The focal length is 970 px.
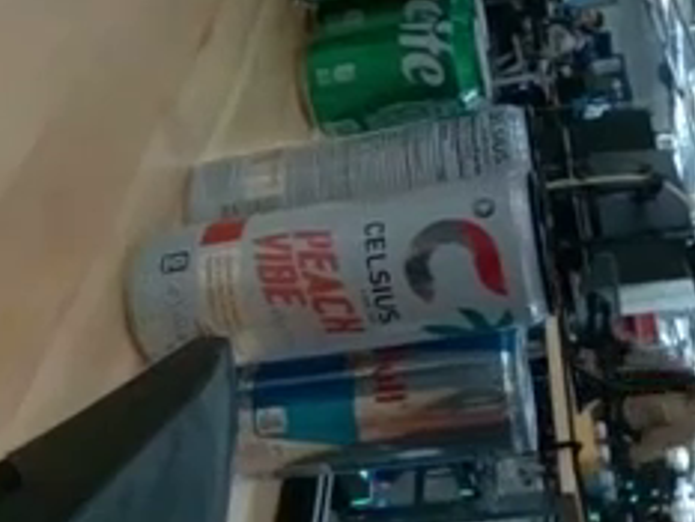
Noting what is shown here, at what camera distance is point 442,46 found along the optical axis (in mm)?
625

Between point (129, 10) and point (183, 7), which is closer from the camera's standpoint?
point (129, 10)

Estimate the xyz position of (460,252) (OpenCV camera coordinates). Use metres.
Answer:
(0.039, -0.003, 0.337)

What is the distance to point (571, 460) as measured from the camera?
11.429 ft

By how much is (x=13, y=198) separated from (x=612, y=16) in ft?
14.949

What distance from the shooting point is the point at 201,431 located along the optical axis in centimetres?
9.0

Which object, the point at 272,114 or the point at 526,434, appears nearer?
the point at 526,434

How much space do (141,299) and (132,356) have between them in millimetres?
22

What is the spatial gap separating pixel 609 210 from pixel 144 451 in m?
3.986

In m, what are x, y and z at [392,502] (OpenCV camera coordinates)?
(0.168, 0.902, 3.692)

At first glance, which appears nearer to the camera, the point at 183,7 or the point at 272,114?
the point at 183,7

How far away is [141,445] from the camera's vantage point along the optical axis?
78 millimetres

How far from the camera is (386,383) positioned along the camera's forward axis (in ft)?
1.302

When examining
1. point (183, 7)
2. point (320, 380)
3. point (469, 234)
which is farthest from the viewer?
point (183, 7)

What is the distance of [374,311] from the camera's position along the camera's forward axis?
13.82 inches

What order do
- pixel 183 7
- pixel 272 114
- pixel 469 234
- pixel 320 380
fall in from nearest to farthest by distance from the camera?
1. pixel 469 234
2. pixel 320 380
3. pixel 183 7
4. pixel 272 114

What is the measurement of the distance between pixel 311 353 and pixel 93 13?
0.157 m

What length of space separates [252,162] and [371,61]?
22.6 cm

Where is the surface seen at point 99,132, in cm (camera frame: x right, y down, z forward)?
(-9.4, -4.9, 37.2)

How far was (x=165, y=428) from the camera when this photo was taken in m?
0.082

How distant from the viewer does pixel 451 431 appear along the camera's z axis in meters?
0.405

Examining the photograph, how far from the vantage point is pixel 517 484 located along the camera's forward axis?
3654mm

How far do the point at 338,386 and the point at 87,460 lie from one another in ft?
1.079
